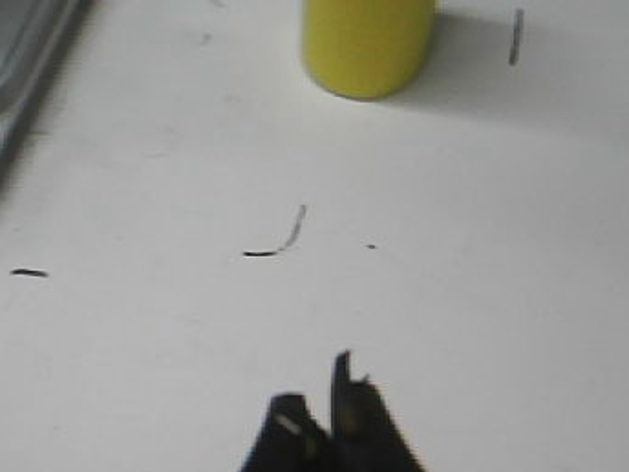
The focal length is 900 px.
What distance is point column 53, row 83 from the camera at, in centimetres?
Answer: ~43.9 centimetres.
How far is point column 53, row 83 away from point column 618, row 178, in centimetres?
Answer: ~27.5 centimetres.
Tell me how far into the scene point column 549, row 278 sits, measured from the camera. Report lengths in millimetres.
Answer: ~397 millimetres.
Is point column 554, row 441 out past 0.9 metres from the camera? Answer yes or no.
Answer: No.
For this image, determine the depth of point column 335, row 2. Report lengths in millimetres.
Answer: ~387 millimetres.
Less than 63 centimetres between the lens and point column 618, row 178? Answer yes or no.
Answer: Yes.
